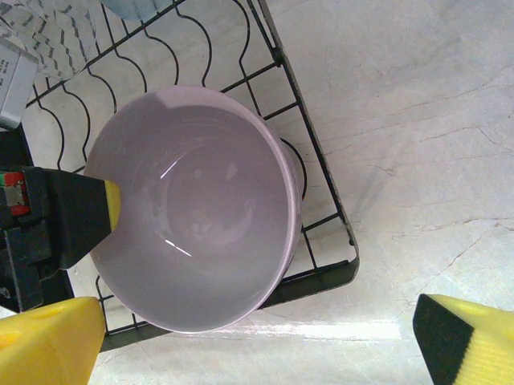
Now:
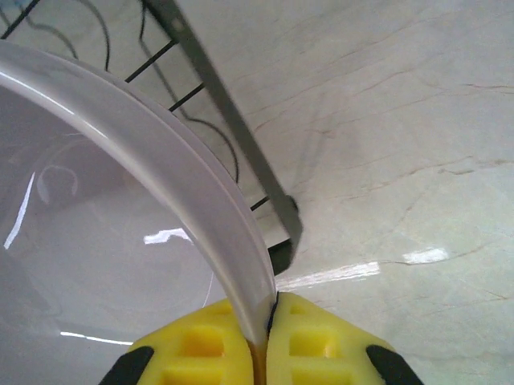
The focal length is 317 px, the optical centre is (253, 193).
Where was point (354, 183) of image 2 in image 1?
[408, 221]
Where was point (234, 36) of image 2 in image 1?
[318, 72]
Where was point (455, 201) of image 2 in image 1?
[507, 256]
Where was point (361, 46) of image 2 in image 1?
[434, 99]
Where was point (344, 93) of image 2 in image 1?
[411, 137]
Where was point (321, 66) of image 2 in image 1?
[394, 111]
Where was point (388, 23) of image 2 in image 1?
[462, 83]
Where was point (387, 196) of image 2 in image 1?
[438, 240]
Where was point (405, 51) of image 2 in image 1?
[475, 110]
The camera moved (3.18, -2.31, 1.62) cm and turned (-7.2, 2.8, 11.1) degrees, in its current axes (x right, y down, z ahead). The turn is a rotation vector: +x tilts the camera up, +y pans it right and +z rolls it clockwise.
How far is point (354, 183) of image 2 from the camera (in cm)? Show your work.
Match in image 1: (408, 221)
Lens distortion: small
With the camera's turn undone = (408, 221) rotated by (7.2, -2.8, -11.1) degrees = (388, 153)
Shift in x = 388 - 354 = 34 px
Pixels from centre = 388 - 253 = 135 px
Depth = (focal length * move right - pixels from centre * move ahead) / shift = (317 * 3.18 - 135 * 1.62) / 34 = (1008.06 - 218.7) / 34 = 789.36 / 34 = 23.2 cm
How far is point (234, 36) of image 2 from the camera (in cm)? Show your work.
Match in image 1: (318, 72)
Lens distortion: small
With the camera's turn undone = (318, 72) rotated by (7.2, -2.8, -11.1) degrees = (276, 16)
Shift in x = 276 - 234 = 42 px
Pixels from centre = 276 - 253 = 23 px
Depth = (focal length * move right - pixels from centre * move ahead) / shift = (317 * 3.18 - 23 * 1.62) / 42 = (1008.06 - 37.26) / 42 = 970.8 / 42 = 23.1 cm
